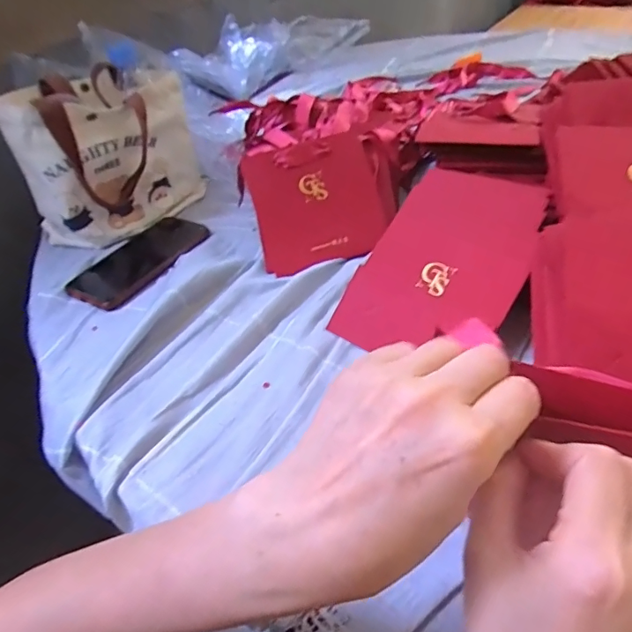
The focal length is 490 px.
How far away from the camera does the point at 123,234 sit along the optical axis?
619mm

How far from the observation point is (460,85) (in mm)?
901

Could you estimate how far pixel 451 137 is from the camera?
0.598 m

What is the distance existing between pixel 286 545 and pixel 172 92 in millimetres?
589

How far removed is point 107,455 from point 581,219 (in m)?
0.414

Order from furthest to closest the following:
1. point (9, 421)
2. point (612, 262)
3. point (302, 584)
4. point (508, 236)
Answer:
point (9, 421) > point (508, 236) > point (612, 262) > point (302, 584)

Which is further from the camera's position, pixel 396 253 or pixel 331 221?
pixel 331 221

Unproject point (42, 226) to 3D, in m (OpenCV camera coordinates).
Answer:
(-0.347, -0.113, 0.637)

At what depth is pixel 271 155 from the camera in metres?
0.544

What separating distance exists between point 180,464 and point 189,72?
29.32 inches

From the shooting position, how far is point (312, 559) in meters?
0.172

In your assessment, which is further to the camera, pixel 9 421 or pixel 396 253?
pixel 9 421

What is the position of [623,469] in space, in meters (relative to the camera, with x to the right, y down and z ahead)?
(0.118, 0.059, 0.186)

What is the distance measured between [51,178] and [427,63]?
0.919 meters

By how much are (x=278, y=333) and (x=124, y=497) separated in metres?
0.188

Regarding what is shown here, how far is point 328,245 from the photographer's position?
0.548m

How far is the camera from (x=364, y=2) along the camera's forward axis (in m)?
1.644

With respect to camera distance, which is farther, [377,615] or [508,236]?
[508,236]

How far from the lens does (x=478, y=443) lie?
0.164m

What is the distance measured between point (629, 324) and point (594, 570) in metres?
0.248

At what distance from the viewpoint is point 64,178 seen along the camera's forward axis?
0.560 metres

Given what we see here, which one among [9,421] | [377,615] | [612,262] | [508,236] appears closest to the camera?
[377,615]

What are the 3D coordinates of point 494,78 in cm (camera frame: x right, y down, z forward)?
(33.4, -44.2, 90.9)
